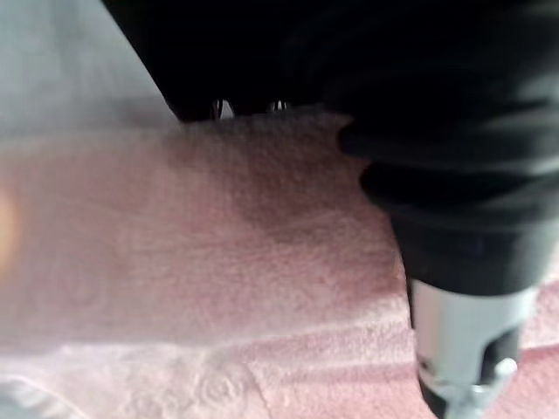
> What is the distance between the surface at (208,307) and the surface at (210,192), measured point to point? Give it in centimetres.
4.3
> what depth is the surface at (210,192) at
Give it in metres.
0.092
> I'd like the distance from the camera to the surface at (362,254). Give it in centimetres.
9.4
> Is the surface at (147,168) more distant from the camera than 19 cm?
Nope
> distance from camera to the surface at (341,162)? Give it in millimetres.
85
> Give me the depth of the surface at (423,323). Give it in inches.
2.7
